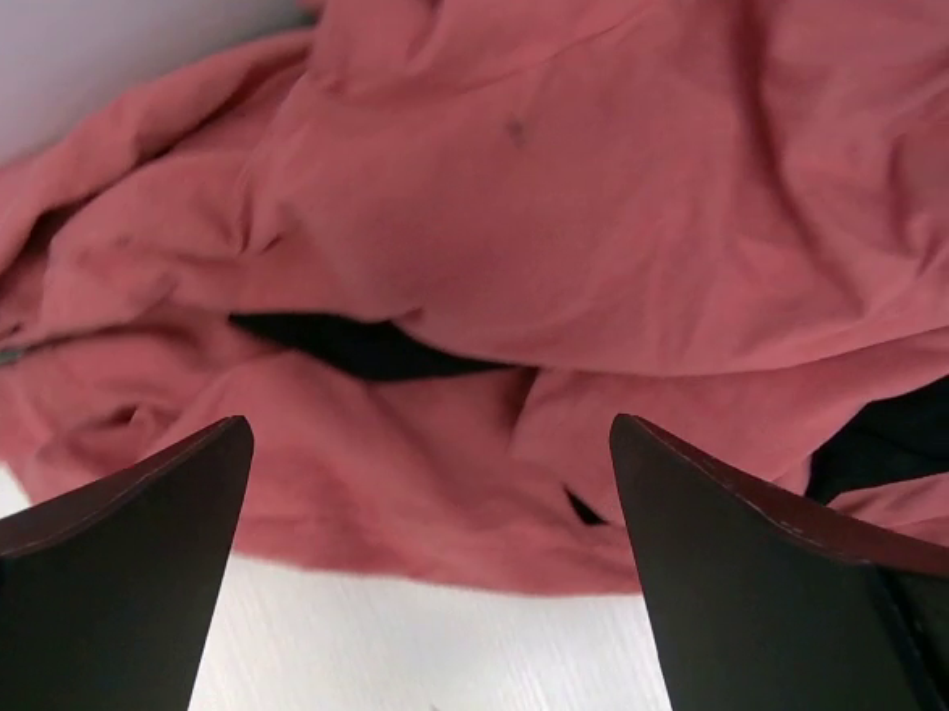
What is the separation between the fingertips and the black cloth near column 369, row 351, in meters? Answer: ~0.131 meters.
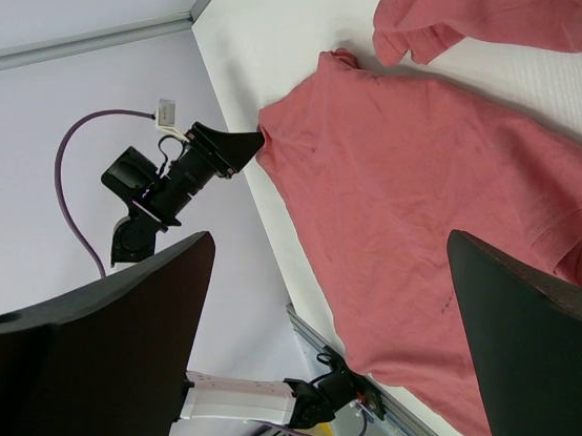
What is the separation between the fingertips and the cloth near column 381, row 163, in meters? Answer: ~0.261 meters.
